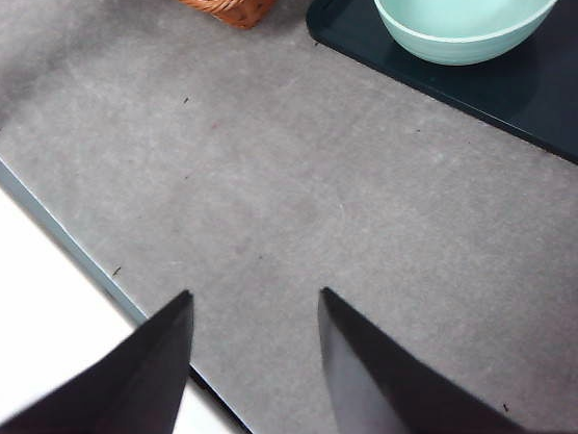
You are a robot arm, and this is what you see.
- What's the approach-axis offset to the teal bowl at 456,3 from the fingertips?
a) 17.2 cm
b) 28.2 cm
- b) 28.2 cm
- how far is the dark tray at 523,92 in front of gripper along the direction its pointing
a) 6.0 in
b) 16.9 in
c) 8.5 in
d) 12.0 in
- c) 8.5 in
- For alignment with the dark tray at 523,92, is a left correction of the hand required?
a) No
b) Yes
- a) No
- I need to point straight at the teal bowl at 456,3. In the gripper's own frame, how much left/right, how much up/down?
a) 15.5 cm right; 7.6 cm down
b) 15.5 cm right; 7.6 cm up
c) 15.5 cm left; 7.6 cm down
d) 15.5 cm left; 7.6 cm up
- b) 15.5 cm right; 7.6 cm up
